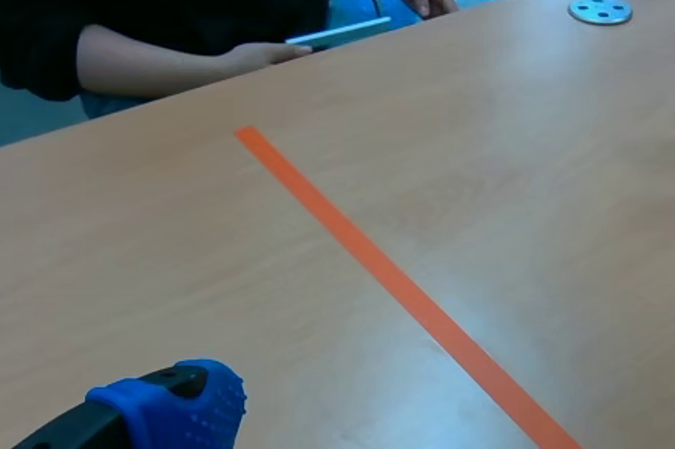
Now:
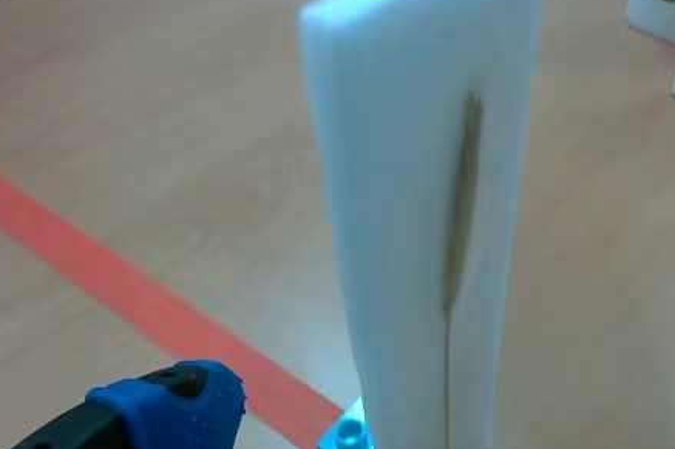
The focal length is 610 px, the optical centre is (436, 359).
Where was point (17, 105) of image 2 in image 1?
[312, 133]
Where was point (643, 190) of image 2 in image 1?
[651, 248]
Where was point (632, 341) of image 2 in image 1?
[610, 323]
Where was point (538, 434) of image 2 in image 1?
[544, 352]
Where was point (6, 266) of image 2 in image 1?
[302, 219]
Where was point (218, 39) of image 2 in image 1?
[427, 110]
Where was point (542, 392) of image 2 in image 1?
[553, 335]
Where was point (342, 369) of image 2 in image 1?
[457, 302]
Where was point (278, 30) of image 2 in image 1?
[464, 110]
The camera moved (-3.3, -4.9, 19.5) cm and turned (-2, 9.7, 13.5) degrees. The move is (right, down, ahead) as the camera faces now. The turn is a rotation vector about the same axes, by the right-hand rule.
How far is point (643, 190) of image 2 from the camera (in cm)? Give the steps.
Match in image 1: (651, 248)
Lens distortion: small
Without the rotation = (651, 248) rotated by (2, -9.7, -13.5) degrees = (510, 197)
Shift in x = 510 - 643 = -133 px
Pixels from centre = 510 - 436 = 74 px
Depth = (focal length × move right - pixels from centre × move ahead) / shift = (610 × (-3.3) - 74 × 19.5) / (-133) = (-2013 - 1443) / (-133) = -3456 / (-133) = 26.0 cm
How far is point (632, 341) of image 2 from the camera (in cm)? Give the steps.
Match in image 1: (610, 323)
Lens distortion: small
Without the rotation = (610, 323) rotated by (2, -9.7, -13.5) degrees = (489, 277)
Shift in x = 489 - 632 = -143 px
Pixels from centre = 489 - 436 = 53 px
Depth = (focal length × move right - pixels from centre × move ahead) / shift = (610 × (-3.3) - 53 × 19.5) / (-143) = (-2013 - 1033.5) / (-143) = -3046.5 / (-143) = 21.3 cm
